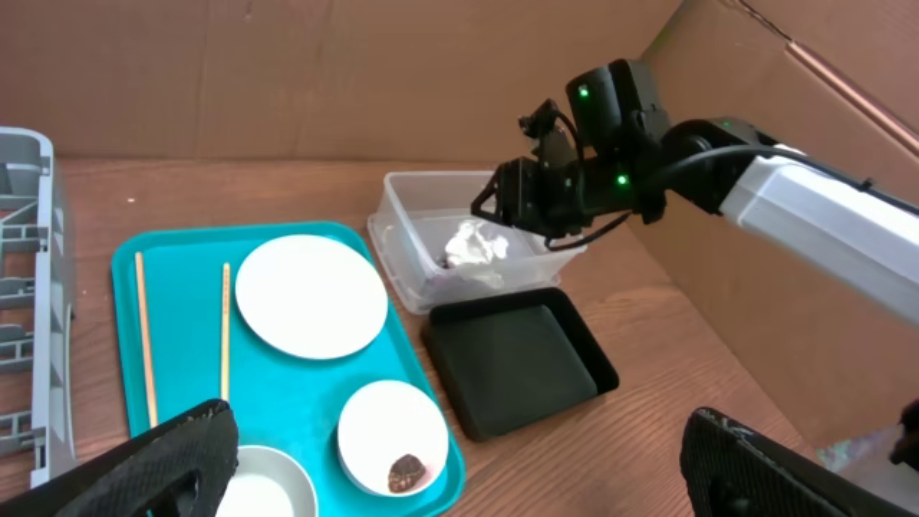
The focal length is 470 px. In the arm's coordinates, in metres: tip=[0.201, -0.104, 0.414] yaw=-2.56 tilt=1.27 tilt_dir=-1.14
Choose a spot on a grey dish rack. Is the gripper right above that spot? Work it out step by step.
Grey dish rack: pixel (36, 430)
Spot straight below the gripper: below the picture
Gap right in the picture ≈ -0.168 m
Gap up in the picture ≈ 0.096 m
Picture right, in the arm's axes = (cos(yaw), sin(yaw)) = (cos(-2.56), sin(-2.56)) = (-0.836, -0.549)
Picture up, in the arm's axes = (-sin(yaw), cos(yaw)) = (0.549, -0.836)
Move = gap right · picture right + gap up · picture up = -0.168 · (-0.836, -0.549) + 0.096 · (0.549, -0.836) = (0.193, 0.012) m
Target = tip + move = (0.201, -0.104) + (0.193, 0.012) = (0.394, -0.092) m
Distance to move = √(0.193² + 0.012²) = 0.193 m
Lined up (within 0.02 m)? 0.193 ≥ 0.02, so no
